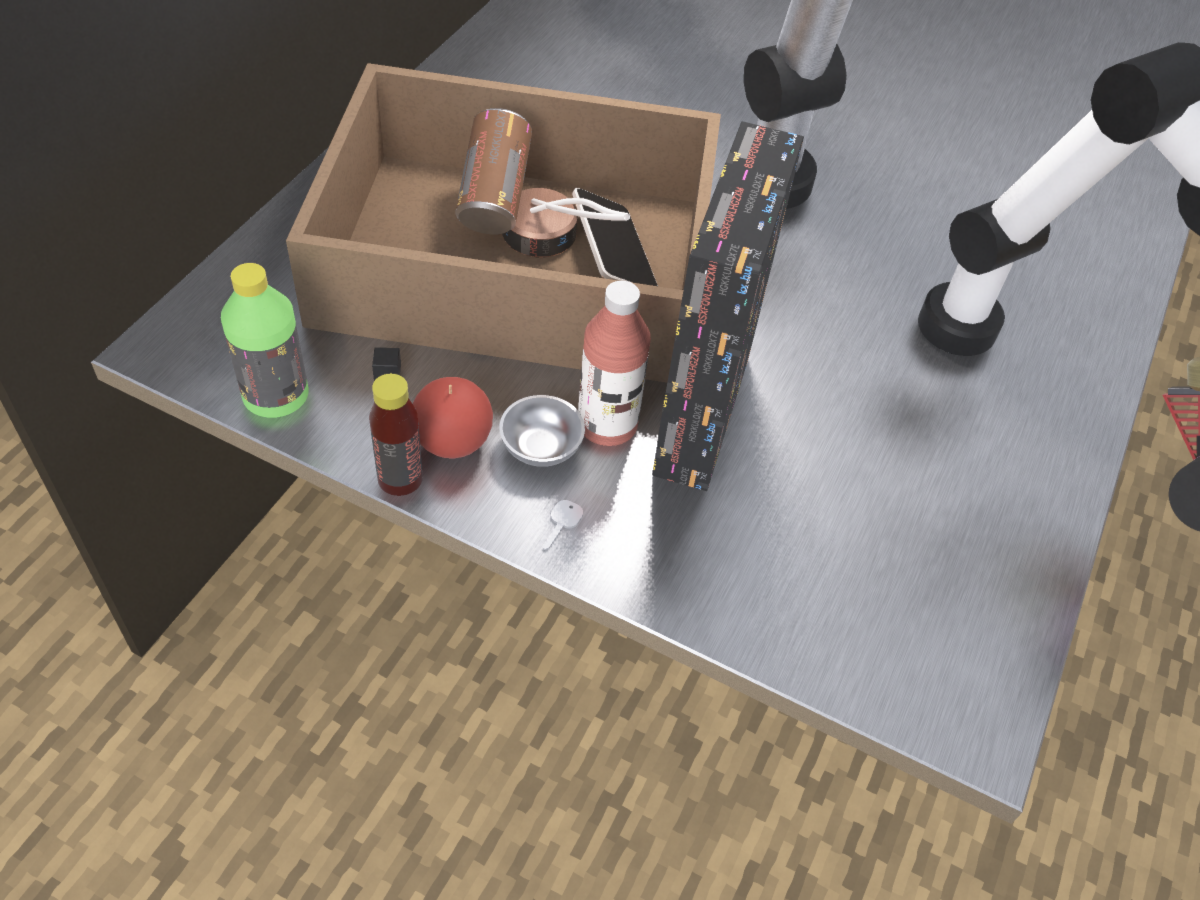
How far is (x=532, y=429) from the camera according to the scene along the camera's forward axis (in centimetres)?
114.6

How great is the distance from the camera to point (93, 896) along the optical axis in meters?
1.574

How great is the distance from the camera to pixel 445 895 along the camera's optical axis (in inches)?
63.26

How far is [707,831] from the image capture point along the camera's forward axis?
66.44 inches

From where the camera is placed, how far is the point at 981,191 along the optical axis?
4.693 feet

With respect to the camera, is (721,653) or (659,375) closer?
(721,653)

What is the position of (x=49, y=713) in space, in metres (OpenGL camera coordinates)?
(-0.819, -0.392, -1.729)

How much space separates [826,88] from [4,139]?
2.800 feet

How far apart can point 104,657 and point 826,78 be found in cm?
134.9

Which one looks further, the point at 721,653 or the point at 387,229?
the point at 387,229

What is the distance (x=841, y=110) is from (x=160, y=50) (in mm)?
834

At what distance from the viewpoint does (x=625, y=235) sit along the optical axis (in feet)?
4.266

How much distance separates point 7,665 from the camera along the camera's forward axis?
1.771 m

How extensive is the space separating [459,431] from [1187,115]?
67.0 centimetres

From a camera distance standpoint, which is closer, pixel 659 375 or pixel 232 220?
pixel 659 375

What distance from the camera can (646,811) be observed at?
5.576ft

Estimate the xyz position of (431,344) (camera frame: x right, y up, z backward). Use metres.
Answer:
(-0.175, 0.110, -1.207)

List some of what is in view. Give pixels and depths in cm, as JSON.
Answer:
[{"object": "bottle", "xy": [264, 344], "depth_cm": 105.8}]
